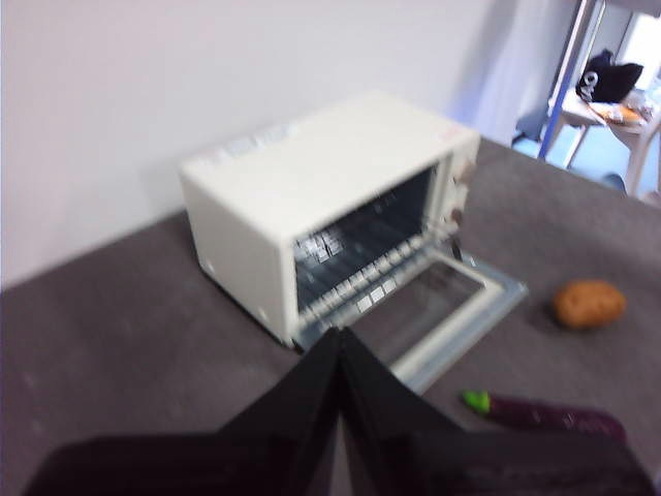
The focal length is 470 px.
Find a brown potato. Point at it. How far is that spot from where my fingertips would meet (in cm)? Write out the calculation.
Where the fingertips would meet: pixel (342, 361), depth ≈ 12.3 cm
Brown potato: pixel (589, 304), depth ≈ 61.6 cm
Forward = object depth - fingertip depth = 61.6 - 12.3 = 49.3 cm
Right of the fingertips ≈ 32.6 cm
Down from the fingertips ≈ 4.3 cm
Straight-line distance = √(forward² + right² + down²) = √(49.3² + 32.6² + 4.3²) = 59.3 cm
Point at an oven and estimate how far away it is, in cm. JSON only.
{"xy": [311, 176], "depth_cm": 55.9}
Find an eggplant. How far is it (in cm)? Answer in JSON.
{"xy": [546, 414], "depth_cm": 51.5}
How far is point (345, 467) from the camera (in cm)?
50.2
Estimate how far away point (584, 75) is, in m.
1.905
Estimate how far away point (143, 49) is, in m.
0.663
